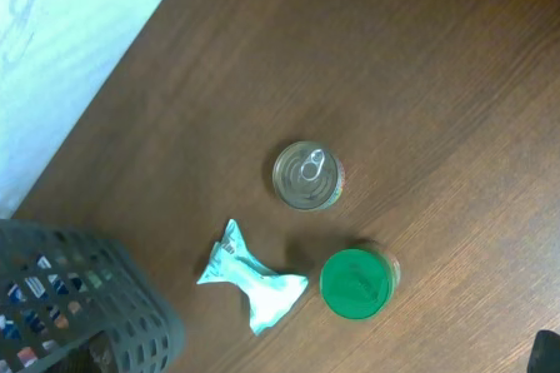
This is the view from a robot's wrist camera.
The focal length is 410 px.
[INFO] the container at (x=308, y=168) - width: 8.0 centimeters
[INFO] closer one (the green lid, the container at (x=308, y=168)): the green lid
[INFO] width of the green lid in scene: 6.7 centimeters
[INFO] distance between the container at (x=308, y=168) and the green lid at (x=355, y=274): 13.3 centimeters
